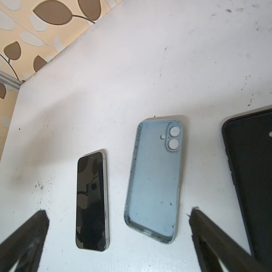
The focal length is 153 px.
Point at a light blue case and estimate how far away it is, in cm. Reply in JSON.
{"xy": [152, 179], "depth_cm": 22.3}
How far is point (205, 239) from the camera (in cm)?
7.8
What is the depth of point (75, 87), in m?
0.426
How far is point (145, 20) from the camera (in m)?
0.333
